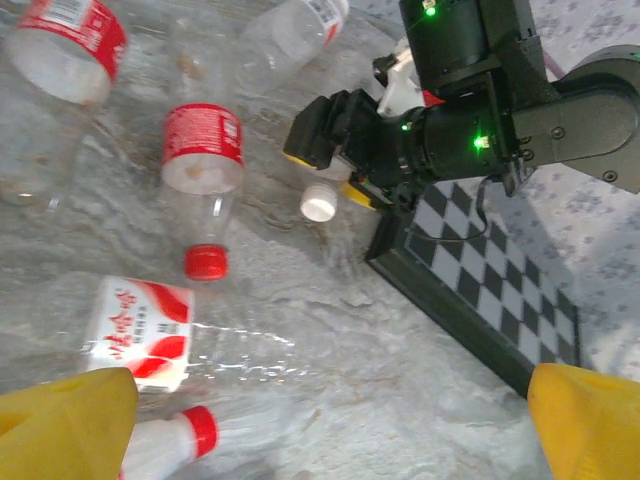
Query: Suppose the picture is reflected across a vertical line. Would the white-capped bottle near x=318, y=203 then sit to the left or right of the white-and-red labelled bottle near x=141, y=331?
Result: Left
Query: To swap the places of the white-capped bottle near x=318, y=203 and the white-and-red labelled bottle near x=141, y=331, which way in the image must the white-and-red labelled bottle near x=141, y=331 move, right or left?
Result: Right
